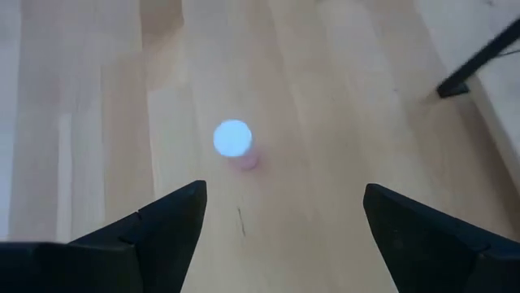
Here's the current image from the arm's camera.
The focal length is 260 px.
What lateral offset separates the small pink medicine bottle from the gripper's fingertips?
Roughly 30 mm to the left.
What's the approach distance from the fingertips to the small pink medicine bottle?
69 mm along the approach axis.
